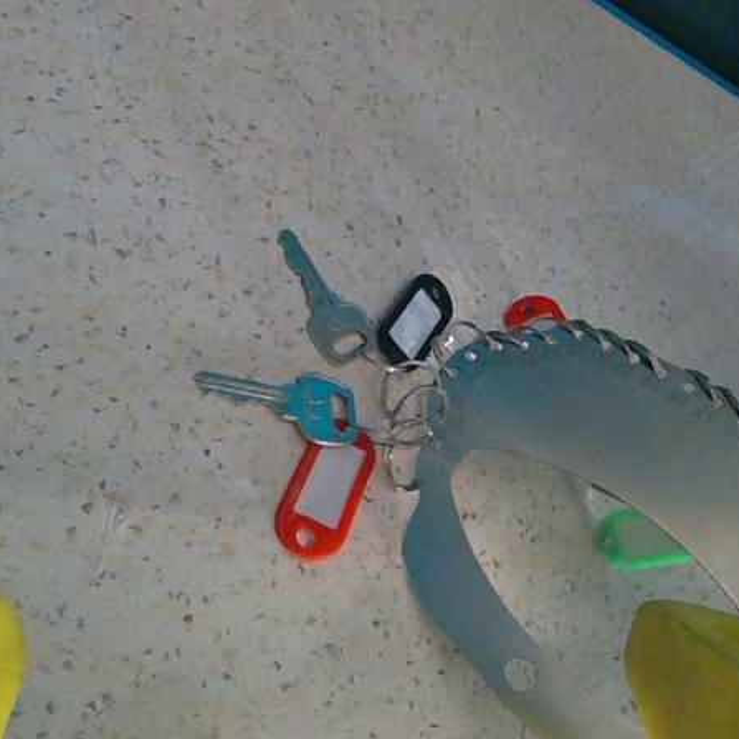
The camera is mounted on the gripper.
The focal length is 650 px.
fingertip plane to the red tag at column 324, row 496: 9 centimeters.
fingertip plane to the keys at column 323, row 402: 12 centimeters.
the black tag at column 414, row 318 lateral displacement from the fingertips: 3 centimeters right.
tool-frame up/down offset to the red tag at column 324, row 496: 4 centimeters down.
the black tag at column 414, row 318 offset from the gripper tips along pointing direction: 16 centimeters.
